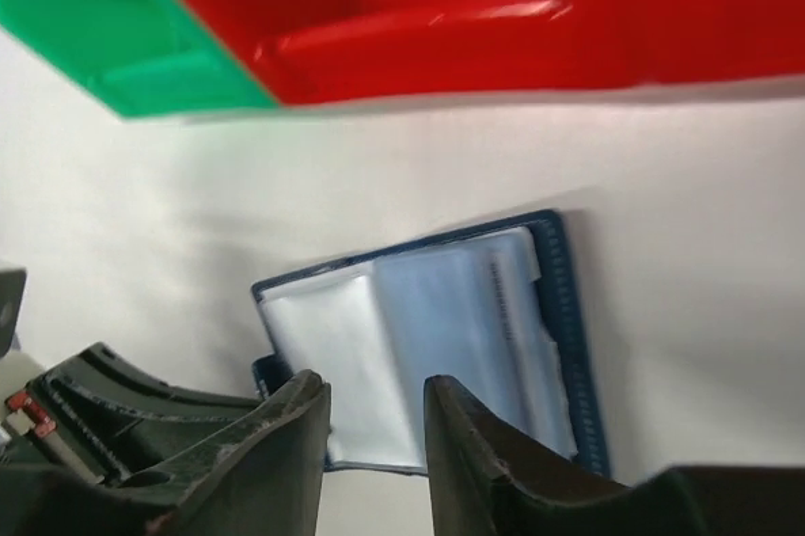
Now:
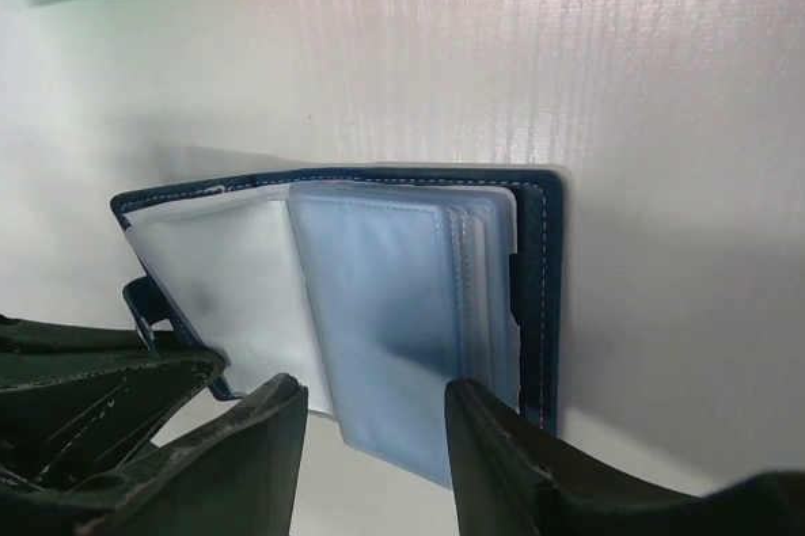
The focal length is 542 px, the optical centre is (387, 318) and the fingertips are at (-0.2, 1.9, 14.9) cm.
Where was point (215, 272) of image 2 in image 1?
[323, 339]
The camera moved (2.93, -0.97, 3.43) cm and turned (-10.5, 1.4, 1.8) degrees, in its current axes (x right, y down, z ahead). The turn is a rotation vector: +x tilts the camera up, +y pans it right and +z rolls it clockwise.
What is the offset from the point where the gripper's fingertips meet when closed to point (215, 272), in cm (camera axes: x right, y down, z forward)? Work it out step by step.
Same point in image 1: (323, 339)
Lens distortion: small
Corrected for the turn = (323, 339) rotated by (10.5, -1.4, -1.8) degrees = (308, 241)
Disparity in x = 308 − 215 = 93 px
Pixels from centre = 308 − 387 = -79 px
Depth = (focal length × move right − pixels from centre × move ahead) ÷ disparity = (542 × 2.93 − (-79) × 3.43) ÷ 93 = (1588.06 − (-270.97)) ÷ 93 = 1859.03 ÷ 93 = 20.0 cm
Right of the camera = (x − centre x) × depth ÷ focal length = (215 − 387) × 20.0 ÷ 542 = -6.3 cm
Down from the camera = (y − centre y) × depth ÷ focal length = (272 − 318) × 20.0 ÷ 542 = -1.7 cm
From the fingertips = (right, down, depth) − fingertips = (-6.3, -1.7, 20.0) − (-0.2, 1.9, 14.9) = (-6.1, -3.6, 5.1) cm
Between the fingers? no
